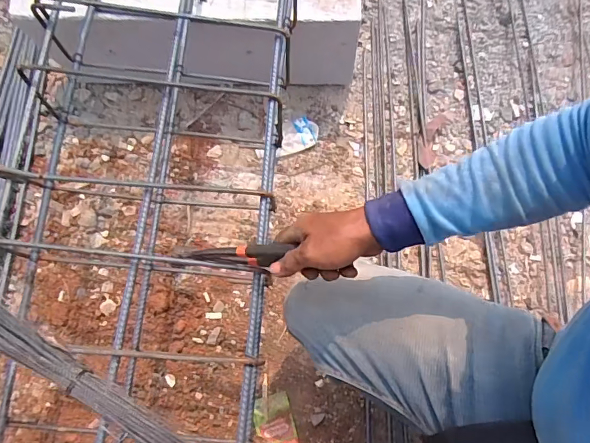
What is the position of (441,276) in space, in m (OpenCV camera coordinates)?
(0.283, 0.107, 0.814)

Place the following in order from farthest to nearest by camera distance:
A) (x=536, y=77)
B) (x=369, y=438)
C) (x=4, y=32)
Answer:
(x=4, y=32), (x=536, y=77), (x=369, y=438)

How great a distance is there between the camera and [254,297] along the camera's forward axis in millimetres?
542

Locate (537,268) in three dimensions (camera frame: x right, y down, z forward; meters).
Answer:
(0.462, 0.090, 0.794)

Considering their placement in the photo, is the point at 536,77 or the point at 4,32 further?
the point at 4,32

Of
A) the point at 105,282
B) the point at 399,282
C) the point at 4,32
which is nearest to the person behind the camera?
the point at 399,282

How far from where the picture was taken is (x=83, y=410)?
29.48 inches

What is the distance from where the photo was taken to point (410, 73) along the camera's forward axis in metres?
0.94

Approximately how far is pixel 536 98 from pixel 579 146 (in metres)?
0.66

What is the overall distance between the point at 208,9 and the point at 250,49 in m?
0.10

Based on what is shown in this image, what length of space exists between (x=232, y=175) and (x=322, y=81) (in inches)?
10.57

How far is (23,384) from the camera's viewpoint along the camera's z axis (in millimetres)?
756

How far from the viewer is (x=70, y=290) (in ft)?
2.69

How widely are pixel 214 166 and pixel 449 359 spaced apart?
0.61 m

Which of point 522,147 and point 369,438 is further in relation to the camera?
point 369,438

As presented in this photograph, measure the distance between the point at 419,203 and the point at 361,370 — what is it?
232 millimetres

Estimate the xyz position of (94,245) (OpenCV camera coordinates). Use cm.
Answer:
(-38.2, 4.8, 84.9)

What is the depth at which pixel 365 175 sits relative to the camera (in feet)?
2.87

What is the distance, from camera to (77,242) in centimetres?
85.1

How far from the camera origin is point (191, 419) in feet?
2.35

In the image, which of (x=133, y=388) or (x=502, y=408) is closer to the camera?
(x=502, y=408)

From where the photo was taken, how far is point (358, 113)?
36.18 inches

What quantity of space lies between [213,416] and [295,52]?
0.67 m
